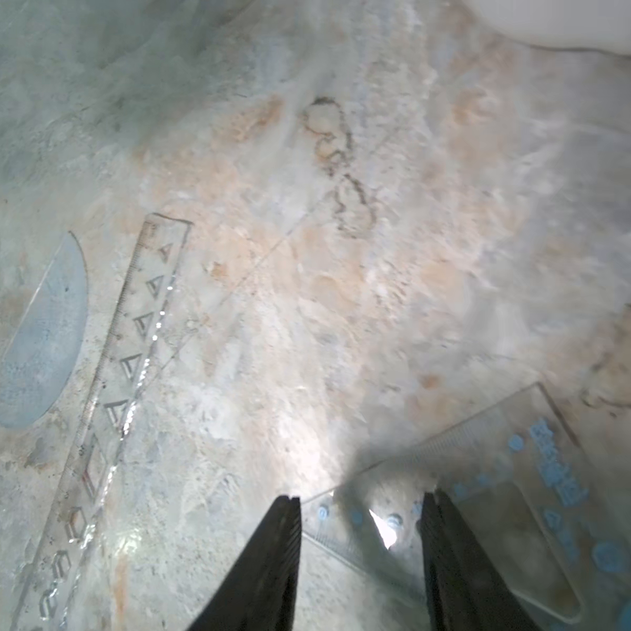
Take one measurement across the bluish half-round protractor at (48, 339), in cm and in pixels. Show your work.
Real size ≈ 9.6 cm
Edge pixels: (4, 426), (85, 268)
Size in the image = √((85 - 4)² + (426 - 268)²) = 178 px
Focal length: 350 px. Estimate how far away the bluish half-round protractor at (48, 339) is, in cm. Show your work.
Depth = focal length · real size / size in the image = 350 · 9.6 / 178 = 18.9 cm
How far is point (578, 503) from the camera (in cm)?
8.4
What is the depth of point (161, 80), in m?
0.17
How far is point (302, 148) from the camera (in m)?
0.13
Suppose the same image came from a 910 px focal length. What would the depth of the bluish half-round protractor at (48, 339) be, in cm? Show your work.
Depth = focal length · real size / size in the image = 910 · 9.6 / 178 = 49.1 cm
